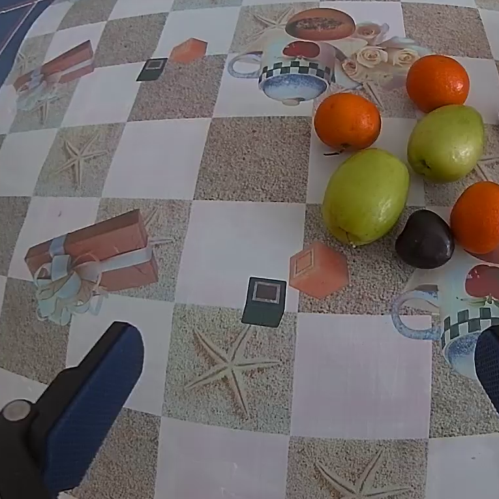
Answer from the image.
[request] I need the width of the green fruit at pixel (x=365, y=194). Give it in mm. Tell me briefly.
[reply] In reality, the green fruit at pixel (x=365, y=194) is 38 millimetres wide.
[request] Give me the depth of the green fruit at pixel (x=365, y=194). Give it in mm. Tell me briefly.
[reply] The z-distance from the camera to the green fruit at pixel (x=365, y=194) is 184 millimetres.
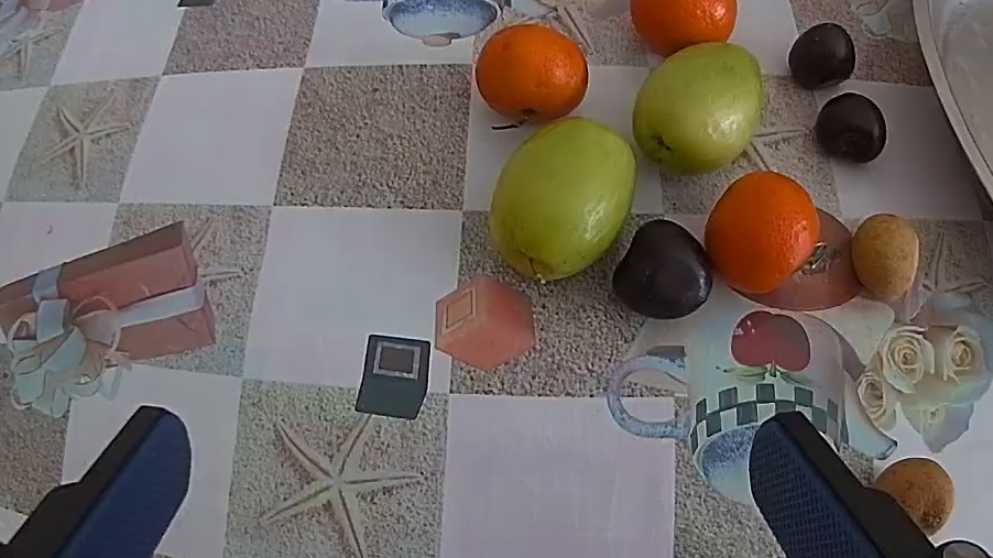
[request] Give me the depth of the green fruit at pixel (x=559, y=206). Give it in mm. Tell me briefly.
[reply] The z-distance from the camera to the green fruit at pixel (x=559, y=206) is 184 millimetres.
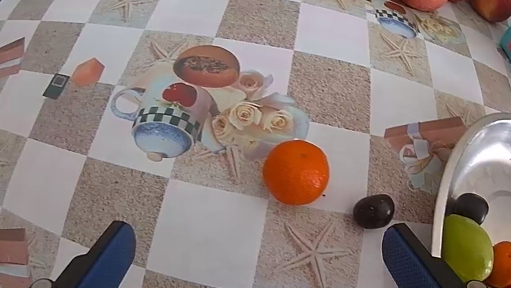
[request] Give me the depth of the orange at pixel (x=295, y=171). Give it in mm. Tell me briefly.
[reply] The z-distance from the camera to the orange at pixel (x=295, y=171) is 165 millimetres.
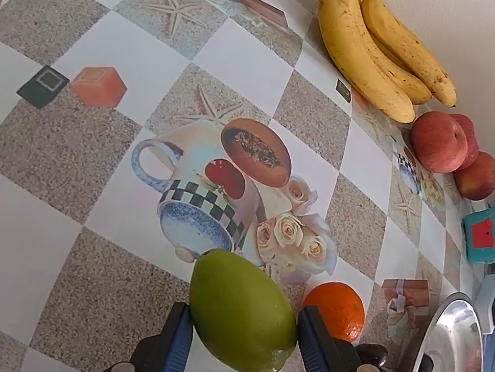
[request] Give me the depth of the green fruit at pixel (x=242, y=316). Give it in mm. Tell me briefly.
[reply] The z-distance from the camera to the green fruit at pixel (x=242, y=316) is 104 millimetres.
